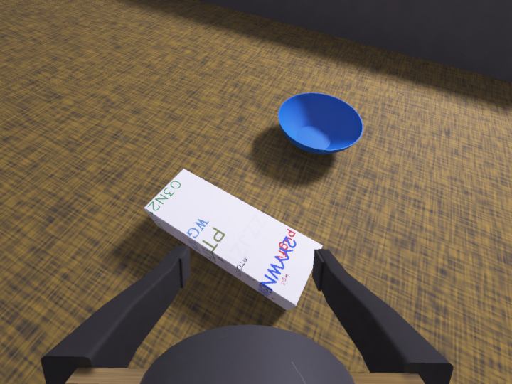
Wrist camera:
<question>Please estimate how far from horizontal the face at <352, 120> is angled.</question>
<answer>59 degrees.</answer>
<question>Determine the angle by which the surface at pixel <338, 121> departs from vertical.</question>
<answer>45 degrees.</answer>
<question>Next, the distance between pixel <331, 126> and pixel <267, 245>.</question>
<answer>228 mm.</answer>
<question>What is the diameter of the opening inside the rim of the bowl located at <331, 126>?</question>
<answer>113 mm.</answer>
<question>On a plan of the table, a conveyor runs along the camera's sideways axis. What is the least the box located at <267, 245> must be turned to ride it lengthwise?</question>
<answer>31 degrees.</answer>
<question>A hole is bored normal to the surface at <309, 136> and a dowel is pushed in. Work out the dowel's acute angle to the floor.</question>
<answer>90 degrees.</answer>
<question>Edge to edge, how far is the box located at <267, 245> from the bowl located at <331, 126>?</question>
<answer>110 mm.</answer>
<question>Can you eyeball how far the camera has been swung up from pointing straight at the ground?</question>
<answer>32 degrees.</answer>
